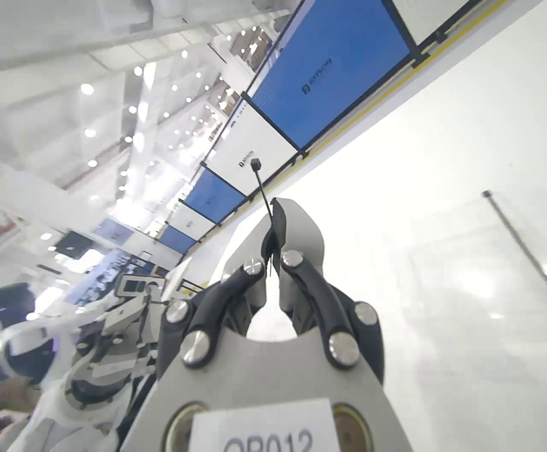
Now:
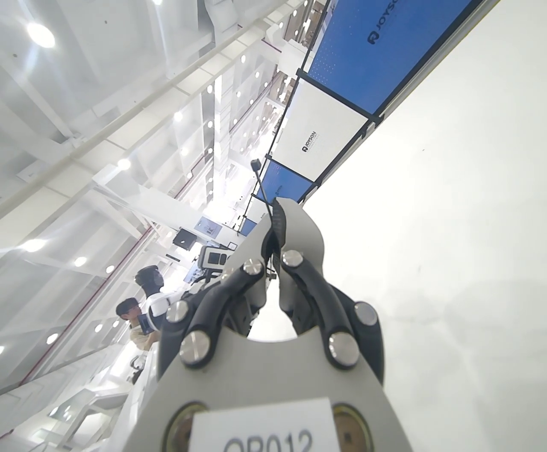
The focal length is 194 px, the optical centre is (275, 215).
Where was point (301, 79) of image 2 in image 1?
[244, 101]
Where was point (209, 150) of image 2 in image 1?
[127, 139]
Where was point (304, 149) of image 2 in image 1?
[241, 164]
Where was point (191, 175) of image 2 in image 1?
[95, 164]
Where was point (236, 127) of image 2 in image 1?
[166, 121]
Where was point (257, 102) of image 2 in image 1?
[195, 102]
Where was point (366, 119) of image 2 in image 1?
[295, 151]
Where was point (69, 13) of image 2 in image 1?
out of view
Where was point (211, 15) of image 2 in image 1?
out of view
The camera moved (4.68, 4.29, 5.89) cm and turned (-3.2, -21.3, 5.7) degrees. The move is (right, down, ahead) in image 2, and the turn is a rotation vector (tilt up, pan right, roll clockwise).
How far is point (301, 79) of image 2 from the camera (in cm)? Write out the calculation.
Match in image 1: (244, 101)
Lens distortion: small
Corrected for the turn = (244, 101) rotated by (3.2, 21.3, -5.7) degrees = (305, 86)
Parallax in y = 86 - 79 = 7 px, too small to triangulate
Estimated depth ≈ 224.6 cm
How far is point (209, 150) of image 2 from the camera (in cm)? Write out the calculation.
Match in image 1: (127, 139)
Lens distortion: small
Corrected for the turn = (127, 139) rotated by (3.2, 21.3, -5.7) degrees = (212, 151)
Parallax in x = 212 - 209 = 3 px, too small to triangulate
Estimated depth ≈ 899.7 cm
